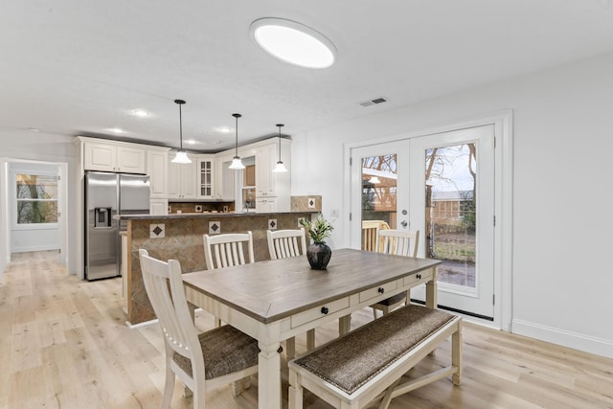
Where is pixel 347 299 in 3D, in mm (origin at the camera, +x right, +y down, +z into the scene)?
(219, 510, 1612)

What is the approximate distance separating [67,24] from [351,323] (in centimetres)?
328

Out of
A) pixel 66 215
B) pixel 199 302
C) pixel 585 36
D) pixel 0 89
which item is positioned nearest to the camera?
pixel 199 302

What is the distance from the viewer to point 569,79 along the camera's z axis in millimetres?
2494

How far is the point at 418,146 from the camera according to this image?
3.45 metres

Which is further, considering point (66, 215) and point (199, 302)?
point (66, 215)

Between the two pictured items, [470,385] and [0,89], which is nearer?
[470,385]

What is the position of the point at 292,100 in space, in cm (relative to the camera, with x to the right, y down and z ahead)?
(-15, -116, 333)

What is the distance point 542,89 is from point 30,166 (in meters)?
9.56

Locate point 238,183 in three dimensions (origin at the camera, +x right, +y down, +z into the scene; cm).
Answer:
(-136, -42, 604)

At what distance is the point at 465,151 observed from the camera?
3109 mm

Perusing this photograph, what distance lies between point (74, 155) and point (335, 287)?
5.45 metres

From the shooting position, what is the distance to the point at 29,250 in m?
7.22

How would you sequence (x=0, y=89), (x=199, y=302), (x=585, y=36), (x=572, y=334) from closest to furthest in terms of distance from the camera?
(x=199, y=302) < (x=585, y=36) < (x=572, y=334) < (x=0, y=89)

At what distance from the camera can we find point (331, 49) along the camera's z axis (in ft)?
6.84

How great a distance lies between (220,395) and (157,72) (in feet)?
8.37

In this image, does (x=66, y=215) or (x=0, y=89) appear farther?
(x=66, y=215)

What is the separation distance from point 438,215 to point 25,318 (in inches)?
177

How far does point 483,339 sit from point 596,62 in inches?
96.7

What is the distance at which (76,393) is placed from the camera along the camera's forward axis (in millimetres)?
1892

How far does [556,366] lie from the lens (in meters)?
2.20

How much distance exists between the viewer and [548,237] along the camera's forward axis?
8.52 feet

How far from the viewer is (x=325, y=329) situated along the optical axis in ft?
9.36
